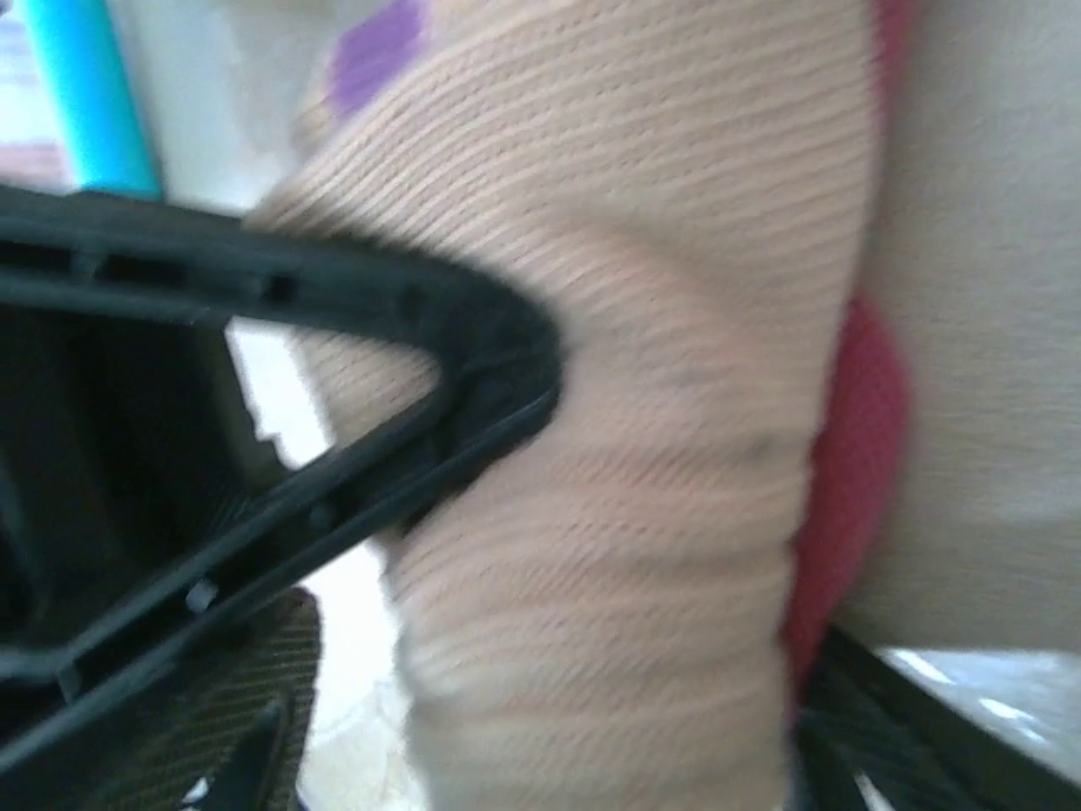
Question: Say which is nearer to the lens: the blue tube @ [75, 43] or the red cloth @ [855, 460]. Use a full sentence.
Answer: Looking at the blue tube @ [75, 43] and the red cloth @ [855, 460], what sits nearer the lens is the red cloth.

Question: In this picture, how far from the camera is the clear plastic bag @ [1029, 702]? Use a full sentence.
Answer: The image puts the clear plastic bag @ [1029, 702] at a depth of 71 millimetres.

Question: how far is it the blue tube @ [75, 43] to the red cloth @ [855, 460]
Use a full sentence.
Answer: The 3D distance between the blue tube @ [75, 43] and the red cloth @ [855, 460] comes to 346 millimetres.

